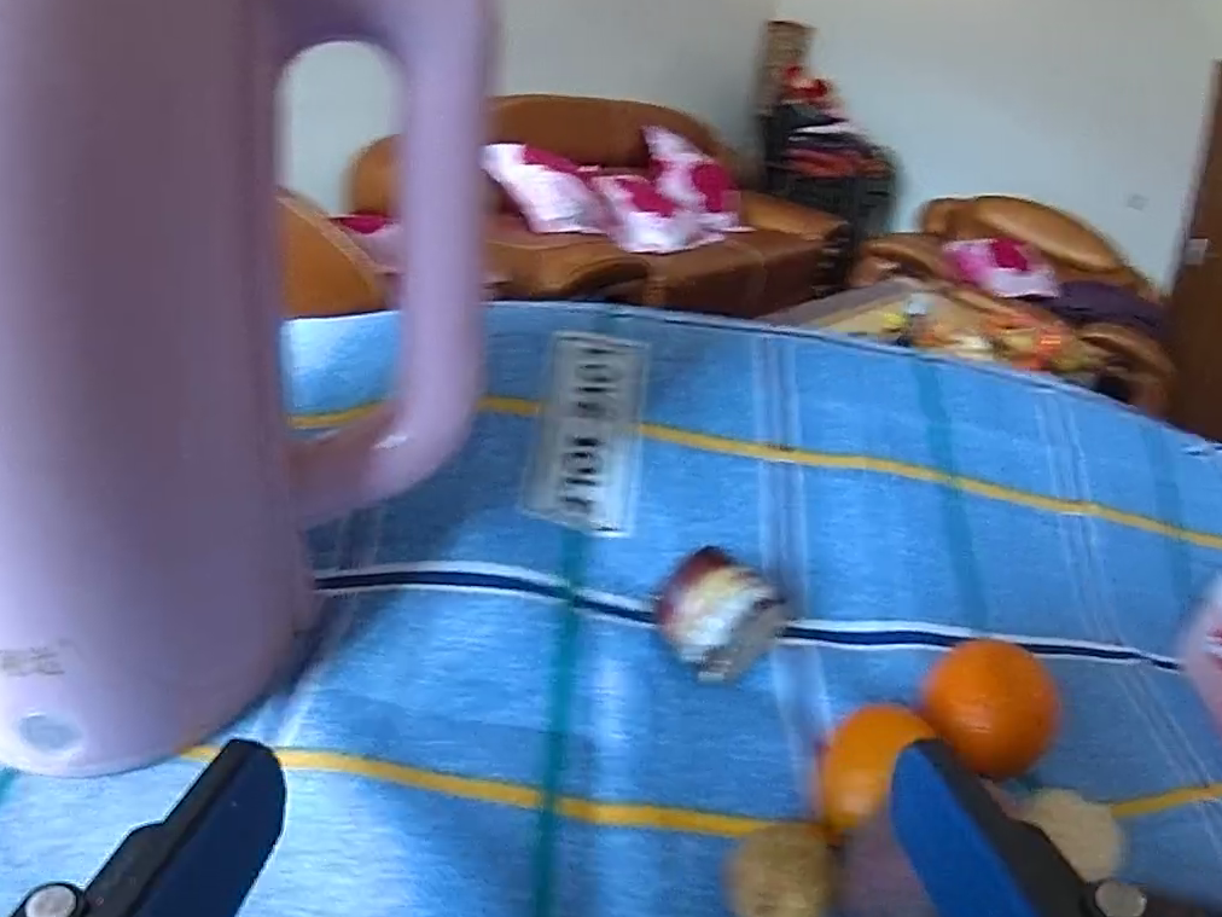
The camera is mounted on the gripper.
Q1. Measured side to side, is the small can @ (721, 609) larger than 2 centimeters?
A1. yes

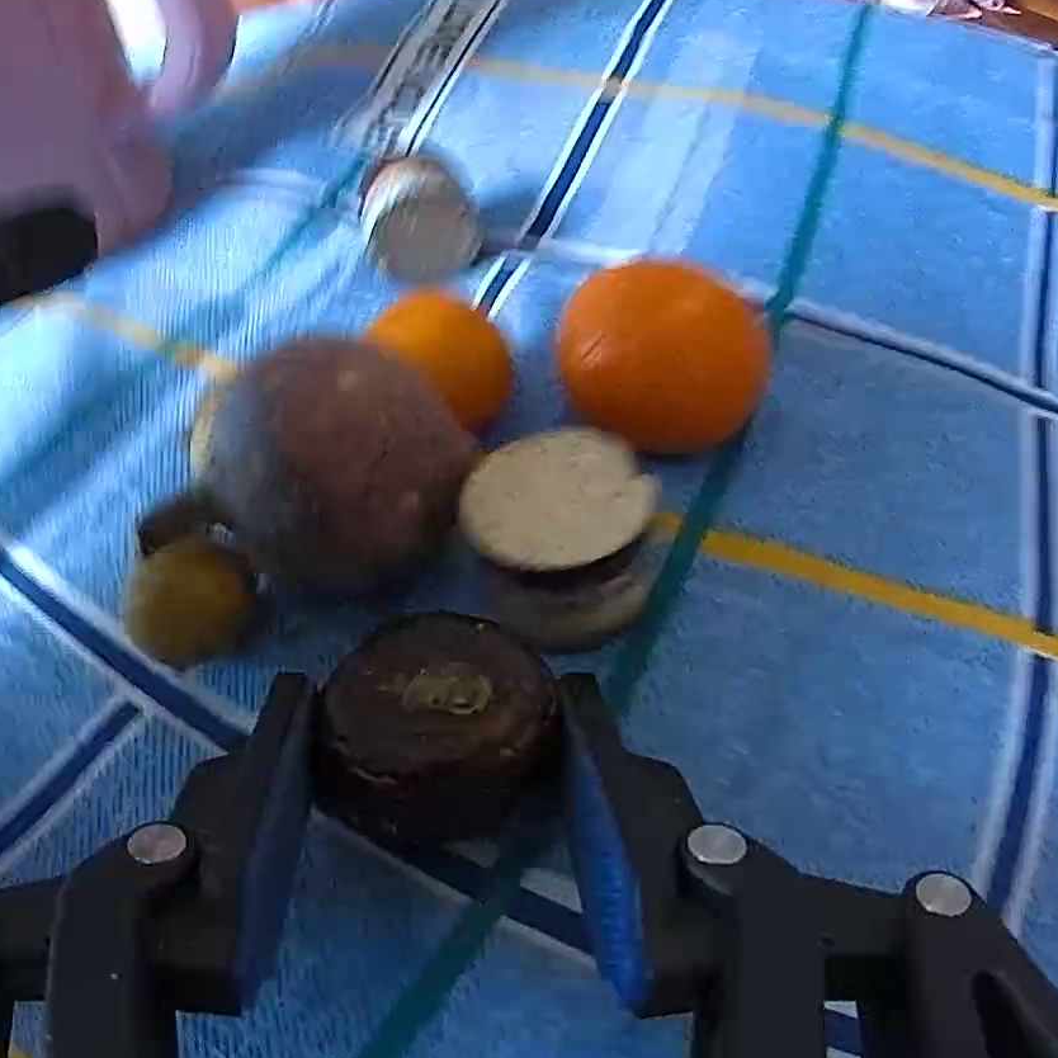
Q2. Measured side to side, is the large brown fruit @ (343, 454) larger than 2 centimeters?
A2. yes

